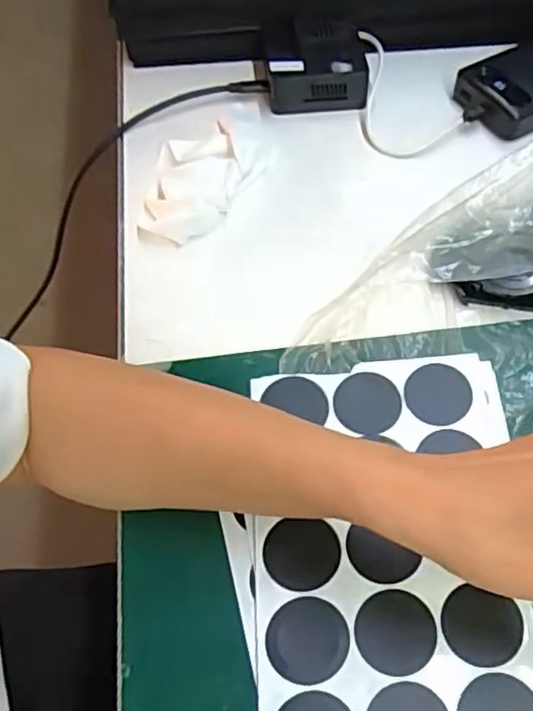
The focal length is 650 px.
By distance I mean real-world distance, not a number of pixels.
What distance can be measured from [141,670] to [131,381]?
13.8 centimetres

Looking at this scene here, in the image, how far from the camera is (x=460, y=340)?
39.9 centimetres

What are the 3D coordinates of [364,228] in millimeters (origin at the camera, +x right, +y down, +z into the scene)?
(71, -90, 462)

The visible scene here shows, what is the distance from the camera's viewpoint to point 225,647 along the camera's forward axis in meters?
0.311

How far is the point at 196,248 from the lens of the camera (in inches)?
17.93

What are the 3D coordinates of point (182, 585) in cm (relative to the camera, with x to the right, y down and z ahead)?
(-4.1, 11.6, 32.6)

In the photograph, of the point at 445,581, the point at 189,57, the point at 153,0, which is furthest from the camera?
the point at 189,57

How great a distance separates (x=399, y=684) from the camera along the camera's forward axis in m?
0.293

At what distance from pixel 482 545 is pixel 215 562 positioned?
0.143 metres

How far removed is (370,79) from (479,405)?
292mm

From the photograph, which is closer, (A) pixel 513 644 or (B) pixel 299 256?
(A) pixel 513 644

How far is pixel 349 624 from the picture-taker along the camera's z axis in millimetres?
311

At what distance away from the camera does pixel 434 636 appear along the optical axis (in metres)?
0.306

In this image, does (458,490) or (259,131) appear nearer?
(458,490)

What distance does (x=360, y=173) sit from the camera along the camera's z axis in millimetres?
495

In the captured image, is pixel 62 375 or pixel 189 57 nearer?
pixel 62 375

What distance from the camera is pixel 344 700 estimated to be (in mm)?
290

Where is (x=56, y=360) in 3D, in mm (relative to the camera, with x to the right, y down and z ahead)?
(-104, 3, 337)

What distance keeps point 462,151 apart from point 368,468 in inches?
12.86

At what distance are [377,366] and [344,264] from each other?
0.097 meters

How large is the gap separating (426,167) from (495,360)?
0.605 feet

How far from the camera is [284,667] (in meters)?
0.301

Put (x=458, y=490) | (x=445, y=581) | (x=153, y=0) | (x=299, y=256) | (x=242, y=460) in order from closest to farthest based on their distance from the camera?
(x=458, y=490), (x=242, y=460), (x=445, y=581), (x=299, y=256), (x=153, y=0)
